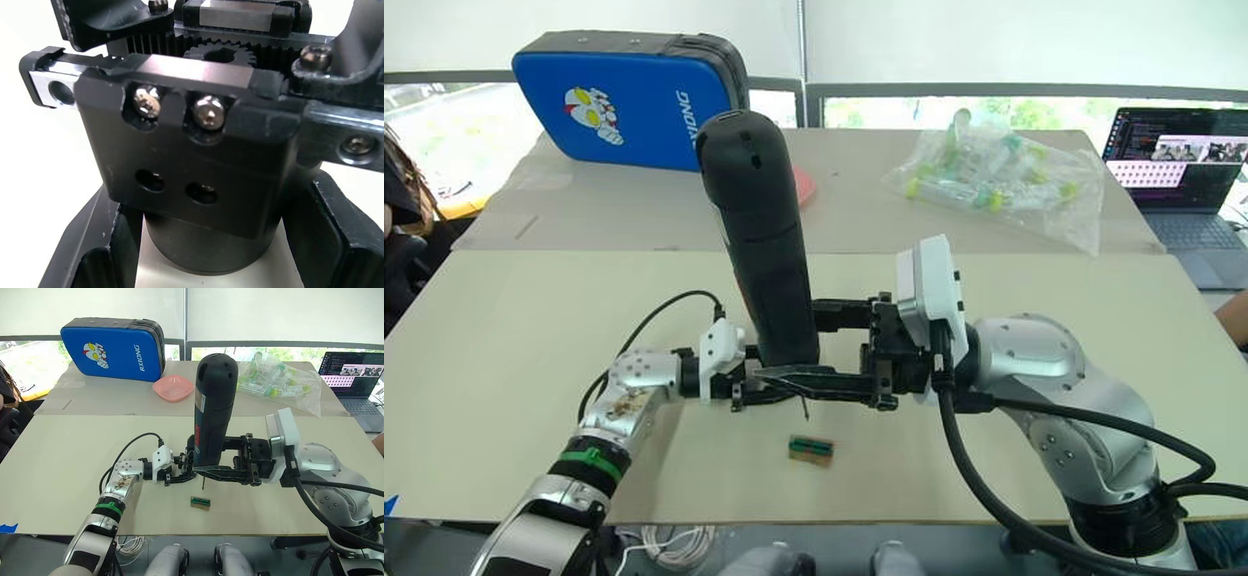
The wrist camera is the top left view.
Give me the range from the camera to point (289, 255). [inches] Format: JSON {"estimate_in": 3.5}
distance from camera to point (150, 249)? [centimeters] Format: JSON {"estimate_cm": 9.3}
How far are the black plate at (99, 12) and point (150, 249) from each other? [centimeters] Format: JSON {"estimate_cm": 7.2}
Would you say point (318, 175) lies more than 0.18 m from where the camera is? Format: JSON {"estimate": false}
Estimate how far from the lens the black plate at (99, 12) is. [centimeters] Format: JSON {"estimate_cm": 6.3}
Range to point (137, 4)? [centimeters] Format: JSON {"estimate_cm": 7.1}
